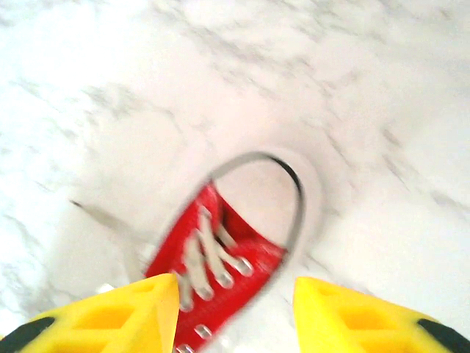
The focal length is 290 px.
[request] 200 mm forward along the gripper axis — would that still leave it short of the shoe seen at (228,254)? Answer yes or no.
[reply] No
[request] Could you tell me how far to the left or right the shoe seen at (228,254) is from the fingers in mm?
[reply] left by 6
